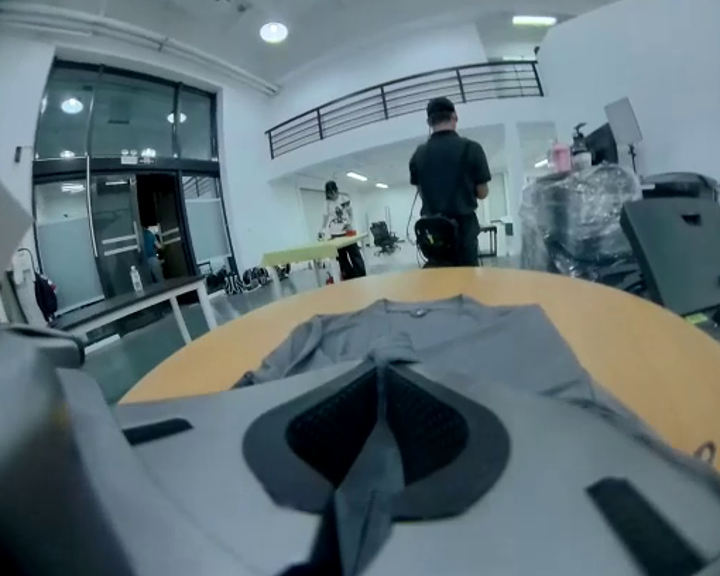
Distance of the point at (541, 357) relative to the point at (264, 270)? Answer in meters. 4.83 m
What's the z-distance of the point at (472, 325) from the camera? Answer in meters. 0.34 m
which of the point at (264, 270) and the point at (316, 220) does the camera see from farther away the point at (316, 220)
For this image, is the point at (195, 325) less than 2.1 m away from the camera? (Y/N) N
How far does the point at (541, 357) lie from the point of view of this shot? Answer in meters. 0.22 m
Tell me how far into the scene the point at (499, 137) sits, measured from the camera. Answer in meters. 3.00 m
